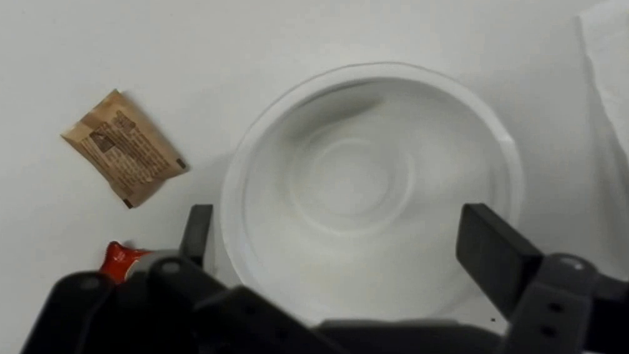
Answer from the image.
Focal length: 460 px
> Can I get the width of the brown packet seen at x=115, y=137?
Somewhere near 6.1 cm.
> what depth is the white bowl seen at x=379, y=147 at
28.2 cm, roughly.
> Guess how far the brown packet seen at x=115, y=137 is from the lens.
Maybe 27.3 cm.
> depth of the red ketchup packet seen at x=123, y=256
About 29.9 cm from the camera.
